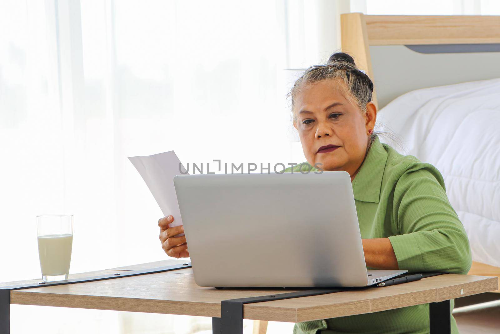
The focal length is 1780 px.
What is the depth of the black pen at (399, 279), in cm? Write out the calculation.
Edges: (377, 284), (422, 275)
Actual span across the view ≈ 8.8 cm
Span in pixels = √((422 - 377)² + (284 - 275)²) = 46 px
Depth = focal length · actual span / span in pixels = 1780 · 8.8 / 46 = 340.5 cm
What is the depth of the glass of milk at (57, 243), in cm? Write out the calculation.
Edges: (54, 214), (54, 281)
Actual span across the view ≈ 13.5 cm
Span in pixels = 281 - 214 = 67 px
Depth = focal length · actual span / span in pixels = 1780 · 13.5 / 67 = 358.7 cm
